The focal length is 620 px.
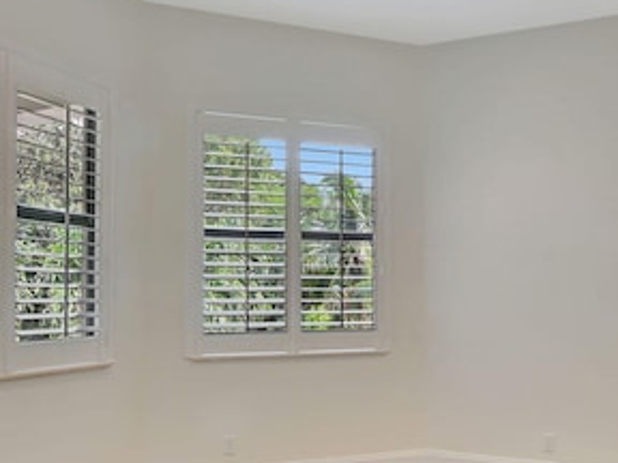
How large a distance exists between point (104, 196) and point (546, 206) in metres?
2.74

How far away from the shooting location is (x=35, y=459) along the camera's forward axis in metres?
3.14

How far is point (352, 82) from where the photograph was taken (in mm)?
4352

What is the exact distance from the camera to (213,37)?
4.11m

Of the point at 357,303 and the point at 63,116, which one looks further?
the point at 357,303

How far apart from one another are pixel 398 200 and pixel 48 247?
2.25 m

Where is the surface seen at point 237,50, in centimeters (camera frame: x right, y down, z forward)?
(-44, -114, 415)

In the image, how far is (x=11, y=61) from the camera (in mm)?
3182

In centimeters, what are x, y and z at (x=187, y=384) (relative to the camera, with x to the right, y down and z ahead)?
(-74, 96, 387)

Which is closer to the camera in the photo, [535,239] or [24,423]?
[24,423]

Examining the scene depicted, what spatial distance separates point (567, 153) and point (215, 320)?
251cm

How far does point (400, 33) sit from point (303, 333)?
2116 mm

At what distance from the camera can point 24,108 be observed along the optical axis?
3.26 m

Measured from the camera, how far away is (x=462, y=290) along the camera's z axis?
4.22m

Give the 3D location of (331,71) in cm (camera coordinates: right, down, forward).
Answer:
(17, -106, 431)

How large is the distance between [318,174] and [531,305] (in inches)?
65.4

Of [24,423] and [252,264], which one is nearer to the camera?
[24,423]

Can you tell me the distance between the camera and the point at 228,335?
3947mm

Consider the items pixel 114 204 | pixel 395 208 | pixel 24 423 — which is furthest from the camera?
pixel 395 208

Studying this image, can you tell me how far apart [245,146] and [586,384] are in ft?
8.75

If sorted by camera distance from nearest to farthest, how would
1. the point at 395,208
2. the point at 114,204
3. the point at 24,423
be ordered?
the point at 24,423
the point at 114,204
the point at 395,208

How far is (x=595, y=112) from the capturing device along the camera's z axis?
393 cm

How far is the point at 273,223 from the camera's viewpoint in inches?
161
